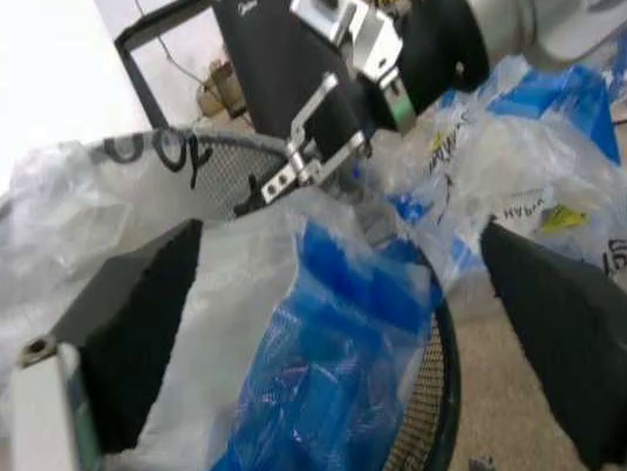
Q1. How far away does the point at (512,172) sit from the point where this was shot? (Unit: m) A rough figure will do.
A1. around 0.47 metres

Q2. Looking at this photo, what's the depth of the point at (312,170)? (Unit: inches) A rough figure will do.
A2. around 10 inches

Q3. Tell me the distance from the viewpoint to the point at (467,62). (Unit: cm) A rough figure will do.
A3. around 23 centimetres

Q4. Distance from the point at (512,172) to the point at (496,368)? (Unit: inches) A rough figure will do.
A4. around 8 inches

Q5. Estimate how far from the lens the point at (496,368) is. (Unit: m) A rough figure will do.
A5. around 0.55 metres

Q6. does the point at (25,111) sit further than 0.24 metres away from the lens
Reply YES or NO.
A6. YES

